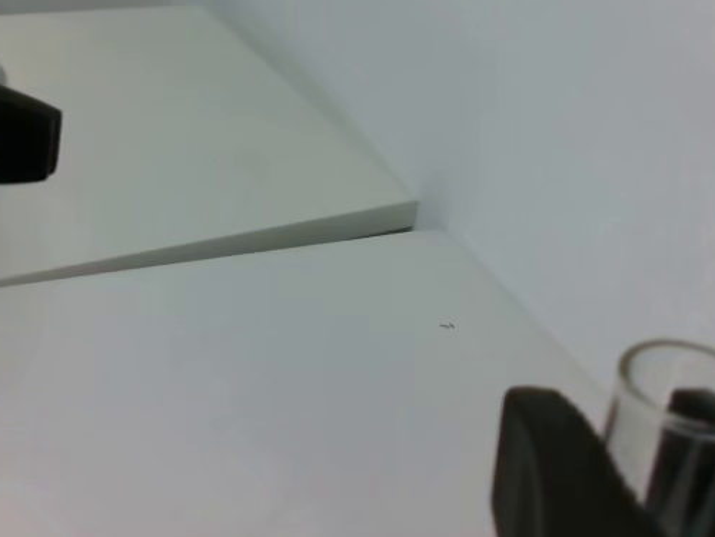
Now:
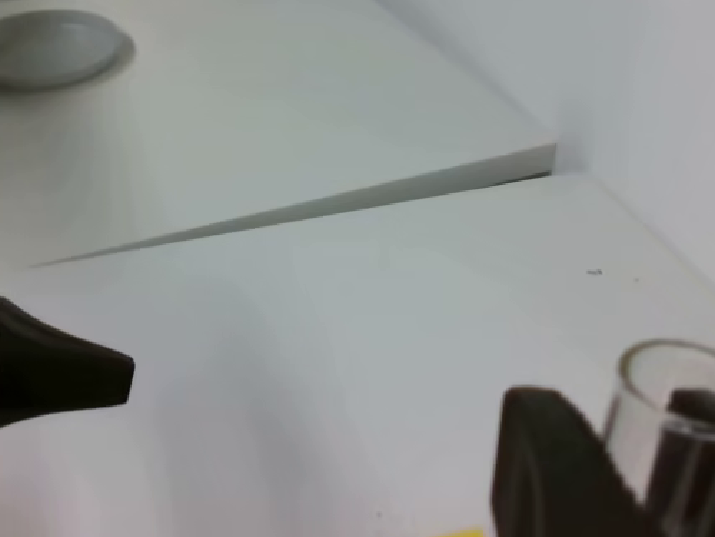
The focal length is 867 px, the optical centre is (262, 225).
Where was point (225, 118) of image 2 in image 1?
[99, 157]
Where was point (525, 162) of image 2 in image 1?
[390, 217]
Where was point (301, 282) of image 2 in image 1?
[169, 328]
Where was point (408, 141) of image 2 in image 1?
[280, 190]
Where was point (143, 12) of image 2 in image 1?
[18, 44]
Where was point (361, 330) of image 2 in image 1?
[227, 377]
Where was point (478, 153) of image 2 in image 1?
[346, 206]
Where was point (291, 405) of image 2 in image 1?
[153, 454]
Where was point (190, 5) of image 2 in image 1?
[68, 40]
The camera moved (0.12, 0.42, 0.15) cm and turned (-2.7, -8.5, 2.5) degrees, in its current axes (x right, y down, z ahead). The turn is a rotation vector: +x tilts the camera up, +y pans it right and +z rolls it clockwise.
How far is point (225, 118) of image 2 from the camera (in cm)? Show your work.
Same point in image 1: (99, 157)
Lens distortion: small
Corrected for the turn = (99, 157) rotated by (2.7, 8.5, -2.5) degrees = (225, 121)
Disparity in y = 121 - 118 = 3 px, too small to triangulate
Depth by eye ~ 94.9 cm
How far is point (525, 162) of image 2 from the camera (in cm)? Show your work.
Same point in image 1: (390, 217)
Lens distortion: small
Corrected for the turn = (390, 217) rotated by (2.7, 8.5, -2.5) degrees = (524, 166)
Disparity in y = 166 - 162 = 4 px, too small to triangulate
Depth by eye ~ 86.8 cm
